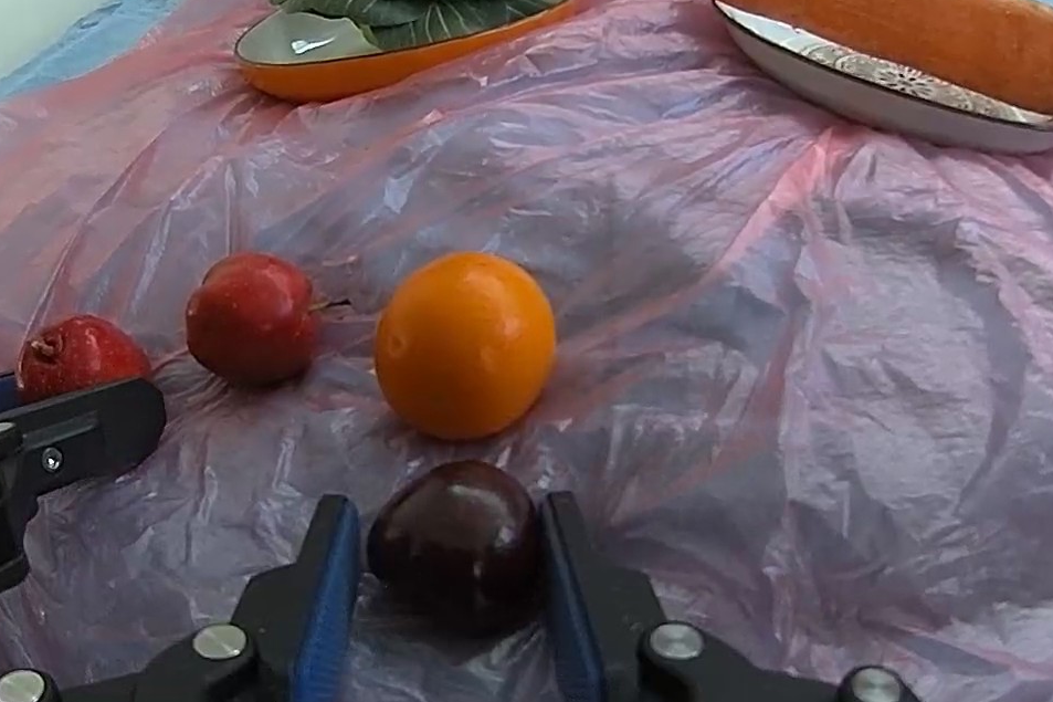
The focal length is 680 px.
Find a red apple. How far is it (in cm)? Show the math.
Location: (253, 331)
Opposite edges: (251, 253), (251, 387)
Size in the image = 387 - 253 = 134 px
Actual size ≈ 3.3 cm
Distance from the camera = focal length * actual size / size in the image = 680 * 3.3 / 134 = 16.7 cm
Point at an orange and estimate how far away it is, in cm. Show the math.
Location: (467, 331)
Opposite edges: (465, 252), (465, 440)
Size in the image = 440 - 252 = 188 px
Actual size ≈ 3.8 cm
Distance from the camera = focal length * actual size / size in the image = 680 * 3.8 / 188 = 13.7 cm
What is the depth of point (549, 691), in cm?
9.7
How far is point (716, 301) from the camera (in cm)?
14.2
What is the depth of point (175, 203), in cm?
20.9
